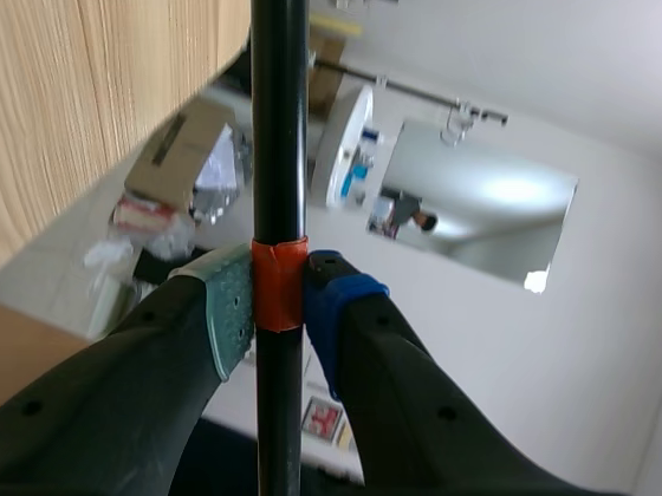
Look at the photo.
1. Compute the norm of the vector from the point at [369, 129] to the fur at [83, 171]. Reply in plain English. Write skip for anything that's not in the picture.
skip
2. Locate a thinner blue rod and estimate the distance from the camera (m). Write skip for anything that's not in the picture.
skip
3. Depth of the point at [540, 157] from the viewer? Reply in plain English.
Along the camera's viewing axis, the point at [540, 157] is 2.28 m out.
